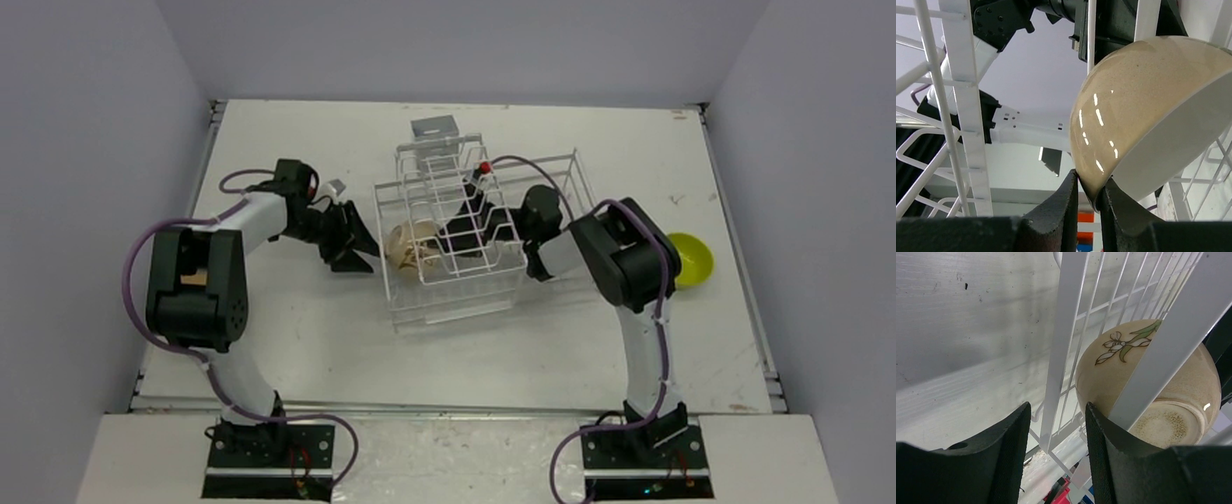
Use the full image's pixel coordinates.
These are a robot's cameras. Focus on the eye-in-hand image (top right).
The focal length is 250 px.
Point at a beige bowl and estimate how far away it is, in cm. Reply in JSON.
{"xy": [1151, 107], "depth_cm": 9.3}
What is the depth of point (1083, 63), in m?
0.728
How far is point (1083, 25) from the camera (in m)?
0.209
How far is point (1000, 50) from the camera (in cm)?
32.1
